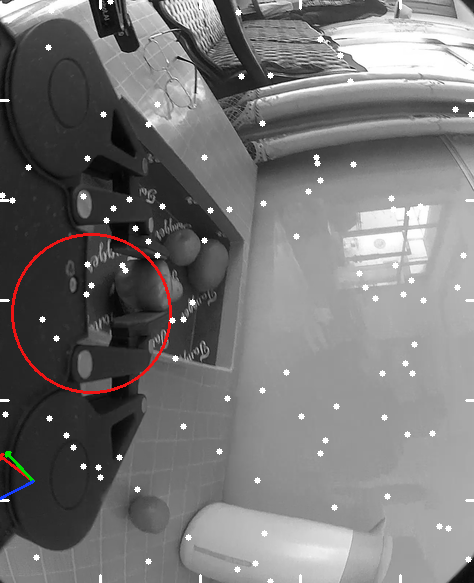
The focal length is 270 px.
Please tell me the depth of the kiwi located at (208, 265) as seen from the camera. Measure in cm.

30.1 centimetres.

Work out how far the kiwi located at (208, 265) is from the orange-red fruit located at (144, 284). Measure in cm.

18.6 centimetres.

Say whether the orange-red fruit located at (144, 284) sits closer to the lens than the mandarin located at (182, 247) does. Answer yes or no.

Yes.

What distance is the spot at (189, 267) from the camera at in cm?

30.8 centimetres.

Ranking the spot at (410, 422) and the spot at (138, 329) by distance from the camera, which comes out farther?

The spot at (410, 422).

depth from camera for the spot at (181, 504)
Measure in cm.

25.6 centimetres.

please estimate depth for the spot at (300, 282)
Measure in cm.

48.3 centimetres.

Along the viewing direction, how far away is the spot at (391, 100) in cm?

44.5 centimetres.

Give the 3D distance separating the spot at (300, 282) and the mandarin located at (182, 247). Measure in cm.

28.0 centimetres.

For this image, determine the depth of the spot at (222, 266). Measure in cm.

31.3 centimetres.

